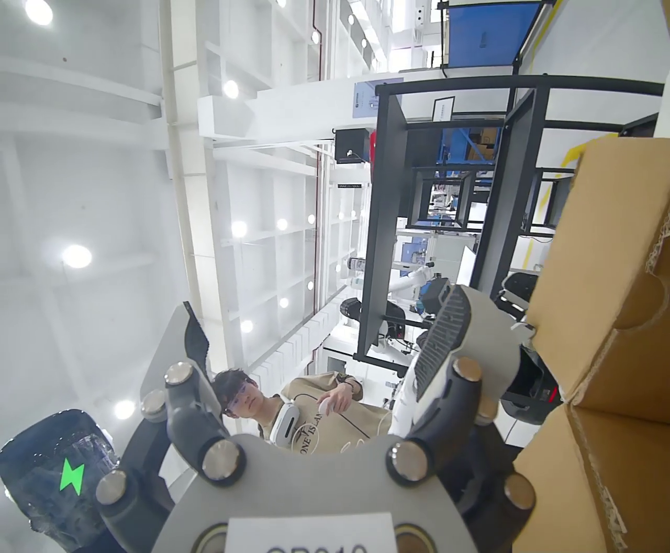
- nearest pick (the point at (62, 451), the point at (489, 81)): The point at (62, 451).
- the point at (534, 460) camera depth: 25 centimeters.
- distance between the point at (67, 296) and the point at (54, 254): 62 centimeters.
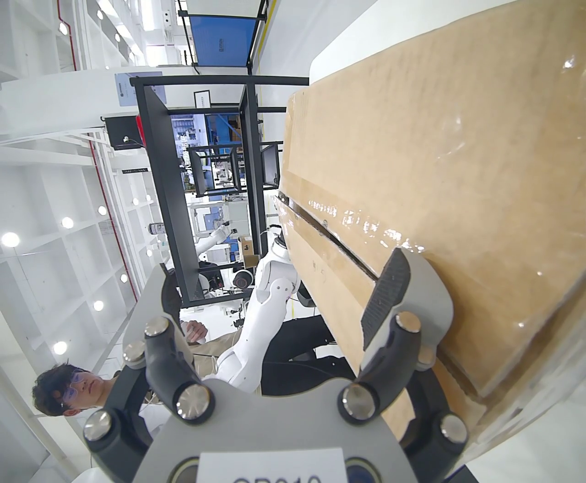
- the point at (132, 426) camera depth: 6 centimeters.
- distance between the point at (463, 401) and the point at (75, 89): 438 centimeters.
